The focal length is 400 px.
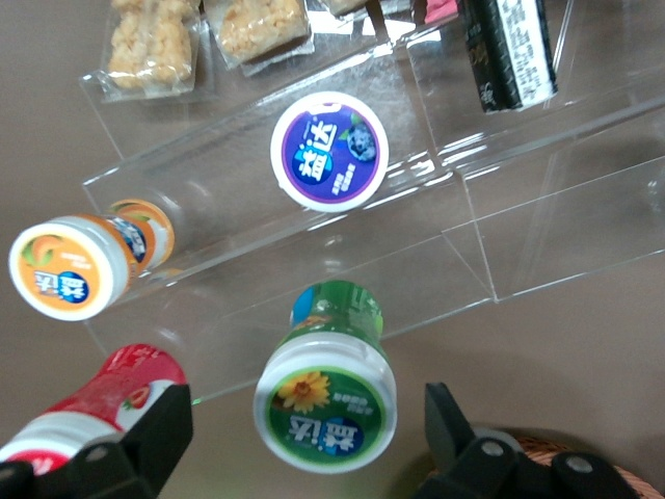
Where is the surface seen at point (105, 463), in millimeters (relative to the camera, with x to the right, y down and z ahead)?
(-54, 50, 93)

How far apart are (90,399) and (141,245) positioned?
0.305ft

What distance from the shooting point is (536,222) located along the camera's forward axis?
35.6 cm

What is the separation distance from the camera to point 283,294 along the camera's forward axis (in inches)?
15.24

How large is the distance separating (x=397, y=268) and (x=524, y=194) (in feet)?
0.423

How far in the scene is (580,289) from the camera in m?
0.373

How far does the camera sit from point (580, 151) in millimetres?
338

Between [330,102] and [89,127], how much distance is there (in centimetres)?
28.5

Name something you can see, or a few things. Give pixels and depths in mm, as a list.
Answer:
- green gum (326, 401): 149 mm

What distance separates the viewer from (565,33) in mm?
315

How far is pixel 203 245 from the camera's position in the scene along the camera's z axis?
1.252ft

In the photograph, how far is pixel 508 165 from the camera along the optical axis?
1.129 ft

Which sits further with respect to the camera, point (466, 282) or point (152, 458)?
point (466, 282)

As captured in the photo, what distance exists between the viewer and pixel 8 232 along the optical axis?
0.389 m

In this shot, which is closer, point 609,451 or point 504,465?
point 504,465

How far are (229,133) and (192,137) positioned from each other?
0.110 ft

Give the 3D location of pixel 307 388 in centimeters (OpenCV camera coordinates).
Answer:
(-1.1, 5.1, 14.8)

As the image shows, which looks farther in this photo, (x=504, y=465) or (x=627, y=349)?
(x=627, y=349)
